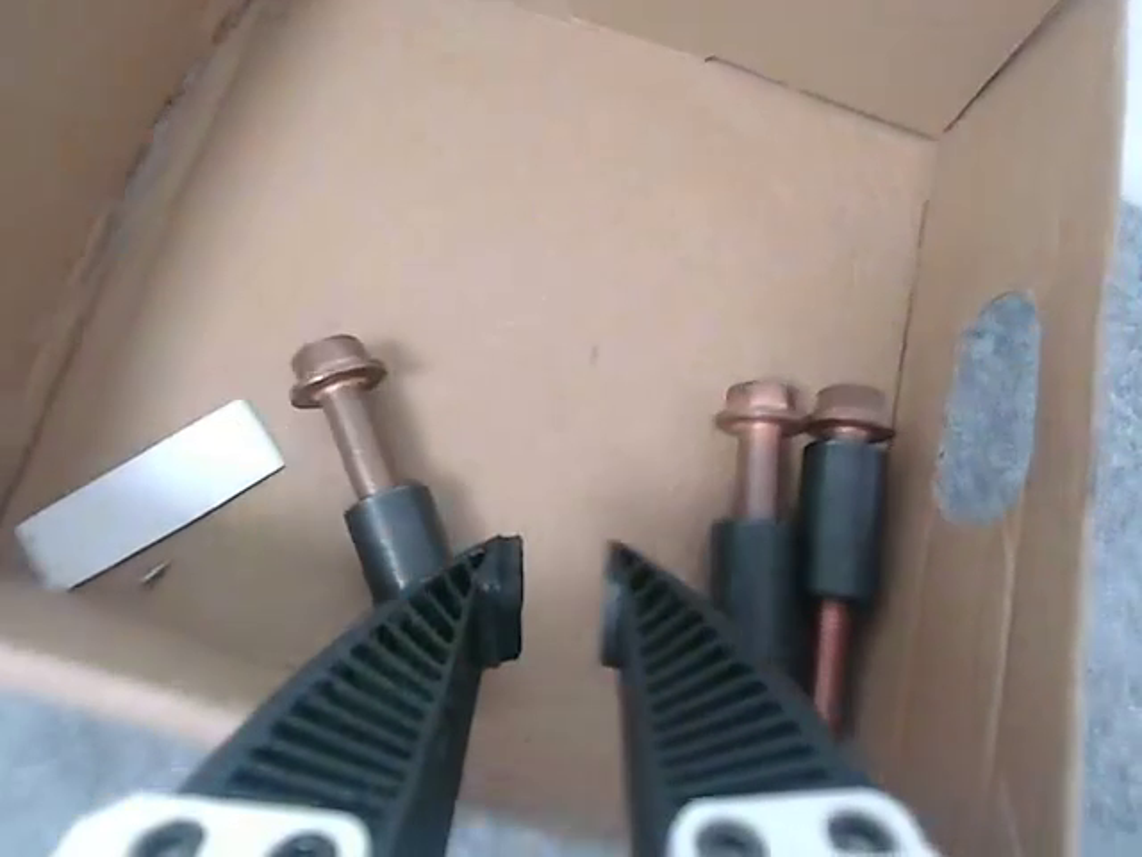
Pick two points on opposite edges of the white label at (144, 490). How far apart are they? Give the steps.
Real span ≈ 1.8 cm
Edges: (128, 461), (170, 535)
Span in pixels = sqrt((170 - 128)^2 + (535 - 461)^2) = 85 px
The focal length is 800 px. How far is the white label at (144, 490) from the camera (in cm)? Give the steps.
Depth = focal length * real span / span in pixels = 800 * 1.8 / 85 = 16.9 cm
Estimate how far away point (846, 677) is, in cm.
17.5
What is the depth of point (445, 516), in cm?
17.6
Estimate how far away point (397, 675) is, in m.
0.097
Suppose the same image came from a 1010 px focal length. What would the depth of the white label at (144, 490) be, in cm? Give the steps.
Depth = focal length * real span / span in pixels = 1010 * 1.8 / 85 = 21.4 cm
